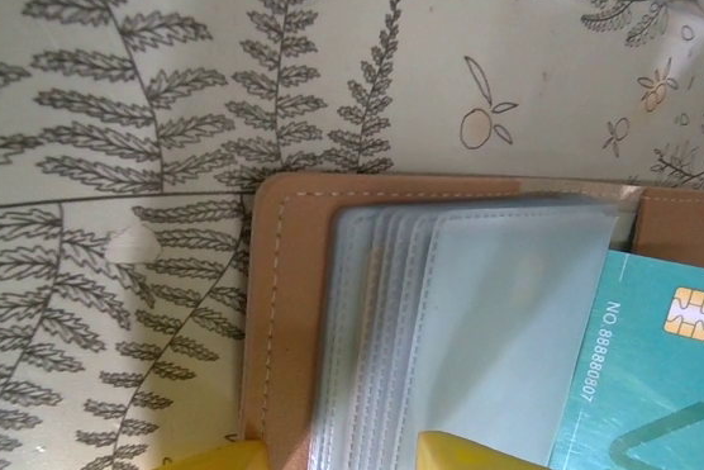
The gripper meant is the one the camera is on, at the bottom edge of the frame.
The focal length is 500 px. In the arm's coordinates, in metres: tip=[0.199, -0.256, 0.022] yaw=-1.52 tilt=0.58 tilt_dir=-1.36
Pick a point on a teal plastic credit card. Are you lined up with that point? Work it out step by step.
Teal plastic credit card: at (656, 379)
Spot straight below the gripper: (340, 458)
Gap right in the image ~ 0.072 m
Gap up in the image ~ 0.003 m
Image right, in the arm's axes = (cos(yaw), sin(yaw)) = (cos(-1.52), sin(-1.52)) = (0.051, -0.999)
Image up, in the arm's axes = (-sin(yaw), cos(yaw)) = (0.999, 0.051)
Move = gap right * image right + gap up * image up = 0.072 * (0.051, -0.999) + 0.003 * (0.999, 0.051) = (0.007, -0.072) m
New position = tip + move = (0.199, -0.256) + (0.007, -0.072) = (0.206, -0.328) m
Length of the move = sqrt(0.007**2 + (-0.072)**2) = 0.072 m
Lined up (within 0.02 m)? 0.072 >= 0.02, so no
